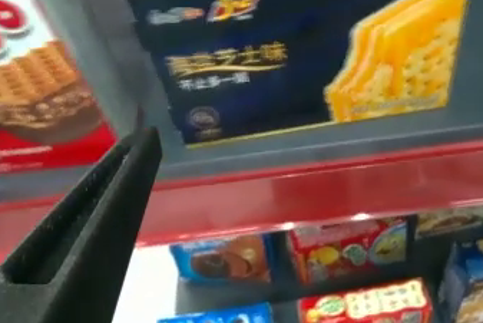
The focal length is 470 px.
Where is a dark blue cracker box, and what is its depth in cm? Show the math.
Position in the image: (300, 22)
Opposite edges: (147, 48), (466, 3)
Apparent size = √((466 − 147)² + (48 − 3)²) = 322 px
Physical size ≈ 15.2 cm
Depth = focal length × physical size / apparent size = 470 × 15.2 / 322 = 22.2 cm
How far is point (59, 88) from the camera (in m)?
0.23
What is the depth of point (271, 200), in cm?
27.1
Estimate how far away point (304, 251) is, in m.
0.58
